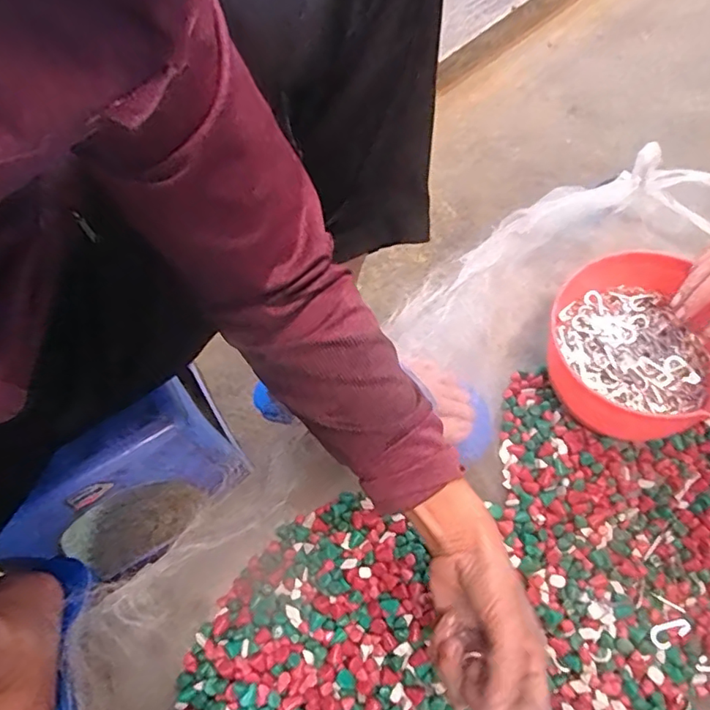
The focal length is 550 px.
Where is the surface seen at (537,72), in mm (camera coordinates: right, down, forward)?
(353, -536, 1067)

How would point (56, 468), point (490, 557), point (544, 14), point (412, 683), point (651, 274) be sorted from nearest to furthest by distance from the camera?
point (490, 557) < point (412, 683) < point (56, 468) < point (651, 274) < point (544, 14)

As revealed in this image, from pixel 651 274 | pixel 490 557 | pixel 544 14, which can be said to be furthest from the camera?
pixel 544 14

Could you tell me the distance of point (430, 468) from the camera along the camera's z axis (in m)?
0.351

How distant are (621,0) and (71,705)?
4.962 feet

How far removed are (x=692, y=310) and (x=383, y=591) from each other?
1.222 ft

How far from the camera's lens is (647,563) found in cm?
47.4

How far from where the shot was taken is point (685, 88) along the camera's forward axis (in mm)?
1045

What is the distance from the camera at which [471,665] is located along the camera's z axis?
0.316m

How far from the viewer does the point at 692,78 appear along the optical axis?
1.067 metres

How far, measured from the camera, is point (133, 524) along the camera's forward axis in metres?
0.686

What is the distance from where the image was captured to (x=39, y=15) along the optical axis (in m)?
0.155

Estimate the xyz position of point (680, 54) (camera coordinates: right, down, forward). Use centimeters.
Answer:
(65.8, -60.1, 110.1)

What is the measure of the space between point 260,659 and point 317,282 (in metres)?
0.332

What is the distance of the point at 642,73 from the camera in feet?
3.518

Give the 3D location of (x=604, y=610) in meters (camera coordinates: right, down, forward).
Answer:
(0.216, 0.222, 0.438)

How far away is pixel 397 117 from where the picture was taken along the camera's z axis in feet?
1.135

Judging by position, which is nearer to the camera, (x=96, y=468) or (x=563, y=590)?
(x=563, y=590)

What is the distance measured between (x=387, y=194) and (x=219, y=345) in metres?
0.455

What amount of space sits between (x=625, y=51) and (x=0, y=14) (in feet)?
4.121

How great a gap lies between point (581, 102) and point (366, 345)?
2.970 ft

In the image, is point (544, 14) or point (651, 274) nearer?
point (651, 274)
